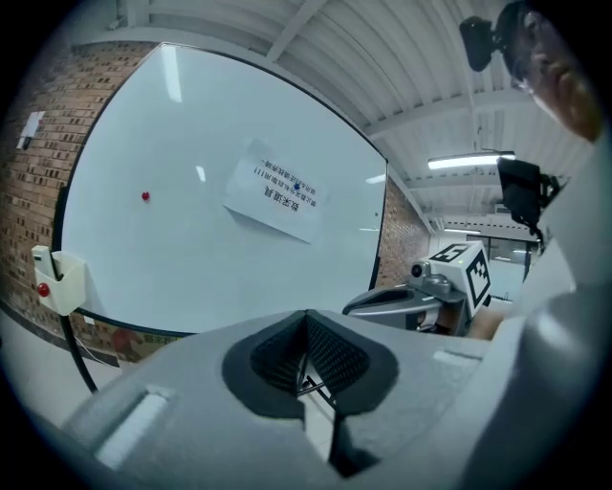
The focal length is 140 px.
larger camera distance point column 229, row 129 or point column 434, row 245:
point column 434, row 245
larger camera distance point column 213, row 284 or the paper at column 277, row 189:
paper at column 277, row 189
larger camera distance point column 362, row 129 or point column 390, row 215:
point column 390, row 215
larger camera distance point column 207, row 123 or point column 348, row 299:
point column 348, row 299
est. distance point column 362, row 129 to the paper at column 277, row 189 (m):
2.054
